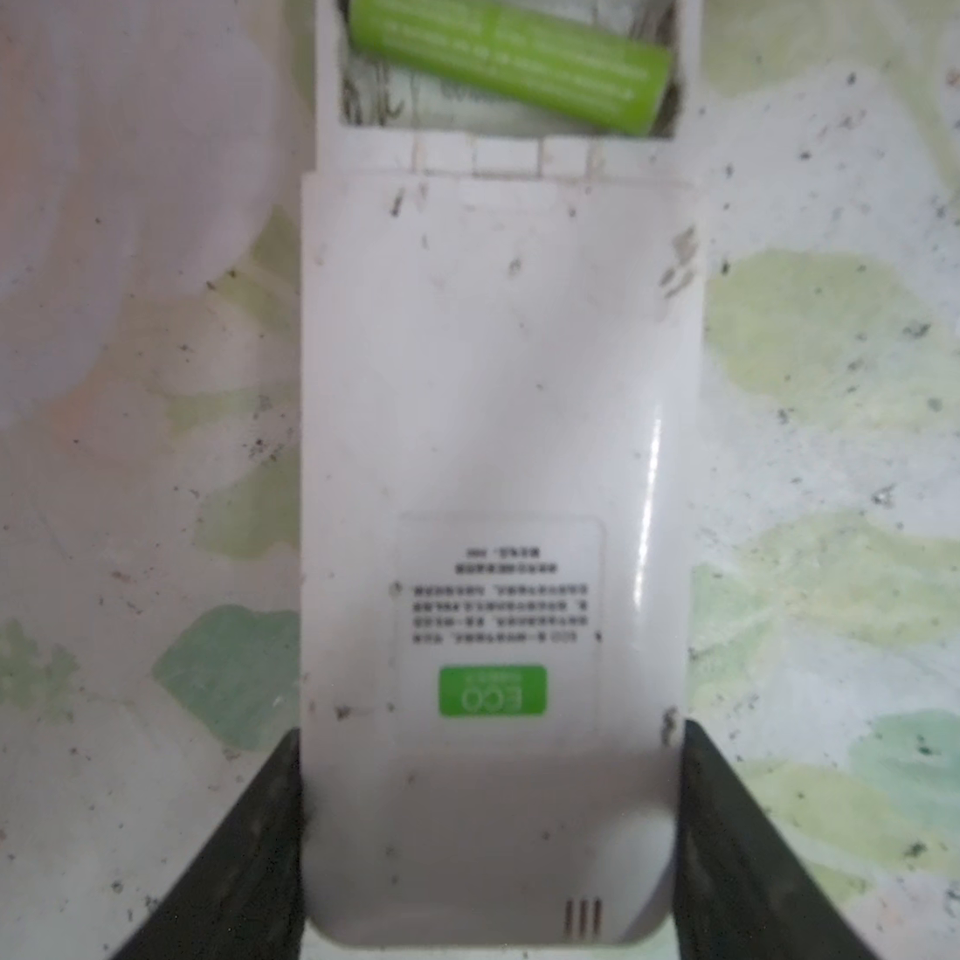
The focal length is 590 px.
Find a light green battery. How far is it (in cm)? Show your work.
Pixel: (562, 66)
Edges: (348, 5), (663, 95)
Apparent size = √((663 - 348)² + (95 - 5)²) = 328 px
Real size ≈ 4.4 cm
Distance = focal length × real size / apparent size = 590 × 4.4 / 328 = 7.9 cm
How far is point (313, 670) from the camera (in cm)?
8.0
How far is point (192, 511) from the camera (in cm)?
11.7
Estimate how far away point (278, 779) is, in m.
0.080
